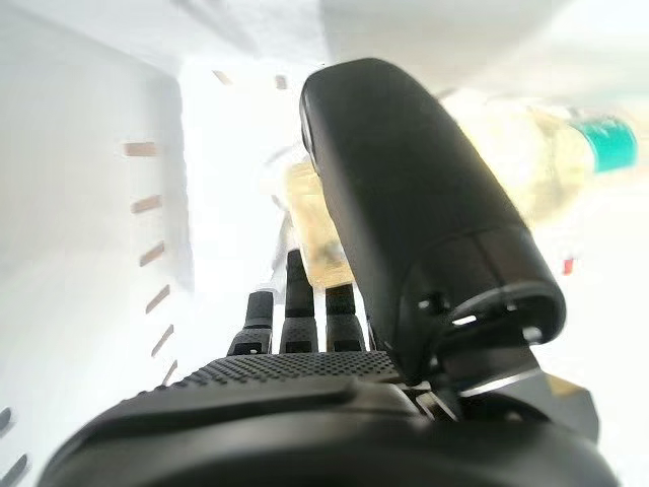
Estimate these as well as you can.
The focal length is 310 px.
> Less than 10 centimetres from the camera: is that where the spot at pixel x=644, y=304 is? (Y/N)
N
